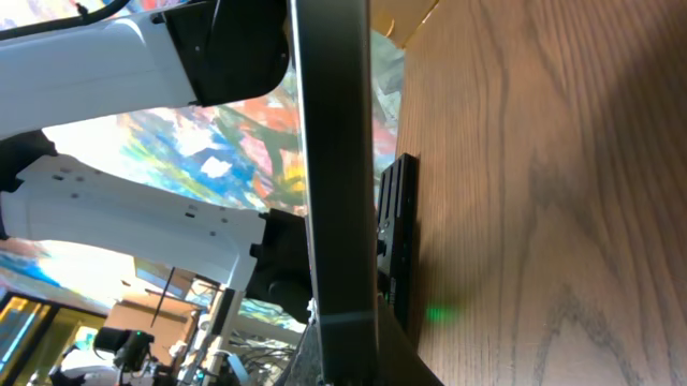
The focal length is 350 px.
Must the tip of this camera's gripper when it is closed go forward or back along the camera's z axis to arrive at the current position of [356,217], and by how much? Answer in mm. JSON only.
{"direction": "back", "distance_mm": 42}

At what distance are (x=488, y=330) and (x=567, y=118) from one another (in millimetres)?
179

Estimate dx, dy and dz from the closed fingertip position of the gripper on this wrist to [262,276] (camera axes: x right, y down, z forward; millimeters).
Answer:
(-69, 41, 215)

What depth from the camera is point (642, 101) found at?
225 mm

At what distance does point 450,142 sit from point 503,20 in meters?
0.158

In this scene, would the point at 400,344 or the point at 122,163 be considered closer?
the point at 400,344

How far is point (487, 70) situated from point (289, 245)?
304 mm

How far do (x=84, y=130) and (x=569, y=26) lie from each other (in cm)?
149.4

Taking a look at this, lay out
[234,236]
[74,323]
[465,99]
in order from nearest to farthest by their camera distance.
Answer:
[234,236], [465,99], [74,323]

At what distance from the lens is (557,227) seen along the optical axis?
0.247 m

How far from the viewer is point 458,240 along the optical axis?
34.1 cm

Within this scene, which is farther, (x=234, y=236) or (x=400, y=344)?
(x=234, y=236)

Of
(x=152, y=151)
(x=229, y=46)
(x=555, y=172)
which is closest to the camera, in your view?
(x=229, y=46)

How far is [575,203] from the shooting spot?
241mm

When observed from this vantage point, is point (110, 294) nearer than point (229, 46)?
No

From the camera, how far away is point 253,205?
147.7cm

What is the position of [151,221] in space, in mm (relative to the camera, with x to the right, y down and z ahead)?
(-155, 25, 285)

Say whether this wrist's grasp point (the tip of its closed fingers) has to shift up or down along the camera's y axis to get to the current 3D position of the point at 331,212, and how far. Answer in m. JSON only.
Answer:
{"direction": "up", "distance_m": 0.032}

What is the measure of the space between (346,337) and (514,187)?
0.286 meters

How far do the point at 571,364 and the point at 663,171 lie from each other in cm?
12.4

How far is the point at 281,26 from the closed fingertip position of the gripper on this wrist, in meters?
0.169

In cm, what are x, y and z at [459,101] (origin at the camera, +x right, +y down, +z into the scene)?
(15.2, -11.4, 44.0)

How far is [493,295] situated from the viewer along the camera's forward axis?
0.906 feet

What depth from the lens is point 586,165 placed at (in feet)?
0.802

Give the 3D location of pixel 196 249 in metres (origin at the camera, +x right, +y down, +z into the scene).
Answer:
(-0.121, 0.049, 0.294)

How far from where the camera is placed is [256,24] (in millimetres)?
190

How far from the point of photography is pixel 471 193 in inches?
13.80
